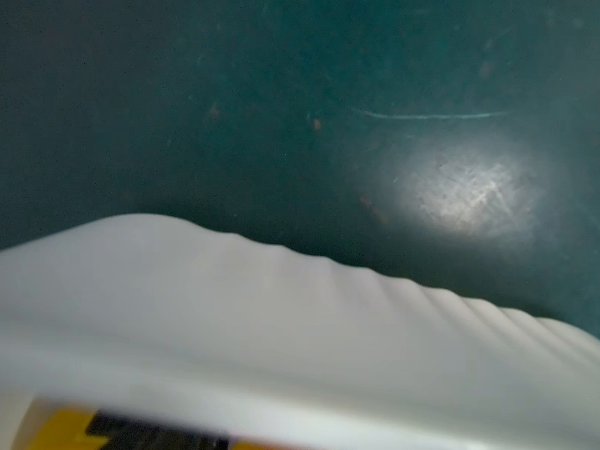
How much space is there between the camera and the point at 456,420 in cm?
5.0

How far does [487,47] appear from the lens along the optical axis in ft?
0.229

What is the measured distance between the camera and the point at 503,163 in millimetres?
80

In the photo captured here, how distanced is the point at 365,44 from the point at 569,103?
0.224ft

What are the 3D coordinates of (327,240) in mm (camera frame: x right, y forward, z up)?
(10, 92, -5)

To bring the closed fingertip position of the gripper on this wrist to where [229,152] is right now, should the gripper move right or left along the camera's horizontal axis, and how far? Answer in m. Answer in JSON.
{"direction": "left", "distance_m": 0.030}

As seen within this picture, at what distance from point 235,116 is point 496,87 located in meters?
0.082

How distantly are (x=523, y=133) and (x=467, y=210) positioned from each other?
0.093 ft

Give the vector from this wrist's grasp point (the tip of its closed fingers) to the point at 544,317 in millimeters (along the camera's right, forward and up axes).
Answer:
(96, 4, 12)

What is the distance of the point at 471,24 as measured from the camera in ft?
0.224

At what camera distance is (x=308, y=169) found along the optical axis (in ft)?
0.276

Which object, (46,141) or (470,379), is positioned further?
(46,141)

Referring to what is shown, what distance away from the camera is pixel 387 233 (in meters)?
0.090

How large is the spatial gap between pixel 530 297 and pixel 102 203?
0.543ft

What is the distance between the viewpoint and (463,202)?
8.5 cm

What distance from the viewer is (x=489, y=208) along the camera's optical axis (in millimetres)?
86

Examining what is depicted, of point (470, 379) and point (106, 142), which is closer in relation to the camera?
point (470, 379)

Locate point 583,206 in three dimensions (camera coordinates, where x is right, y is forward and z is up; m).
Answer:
(0.103, 0.084, 0.006)

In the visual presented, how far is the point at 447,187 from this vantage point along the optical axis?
0.084 metres

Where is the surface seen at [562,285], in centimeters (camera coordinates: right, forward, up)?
(10.7, 9.5, -2.3)

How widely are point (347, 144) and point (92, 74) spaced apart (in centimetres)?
7.8

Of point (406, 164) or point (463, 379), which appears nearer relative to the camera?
point (463, 379)

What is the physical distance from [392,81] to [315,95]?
24 millimetres

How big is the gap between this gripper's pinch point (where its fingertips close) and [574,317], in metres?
0.110
